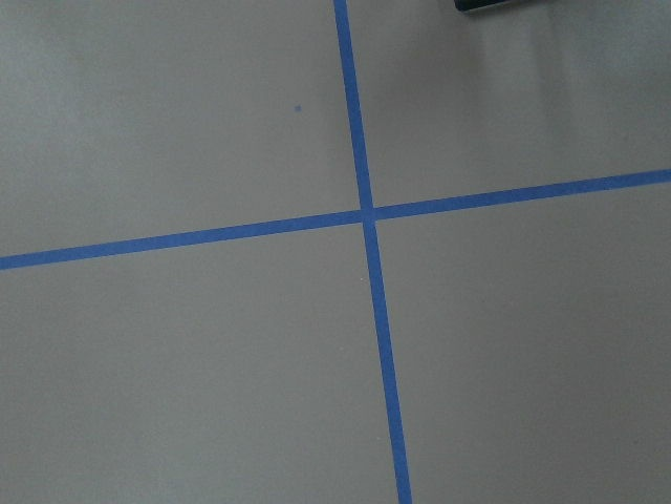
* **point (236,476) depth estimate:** 37.6cm
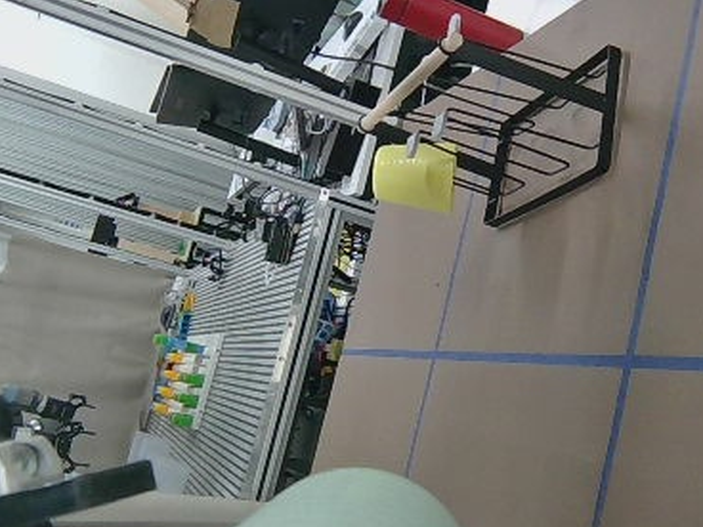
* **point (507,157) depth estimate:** 101.2cm
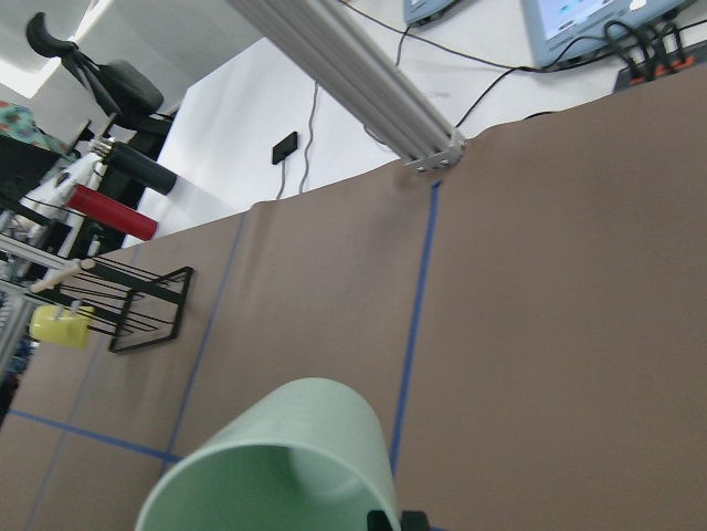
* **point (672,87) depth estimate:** 44.0cm
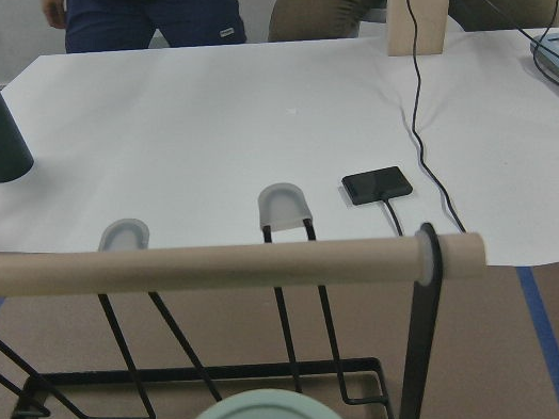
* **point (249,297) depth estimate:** 36.7cm
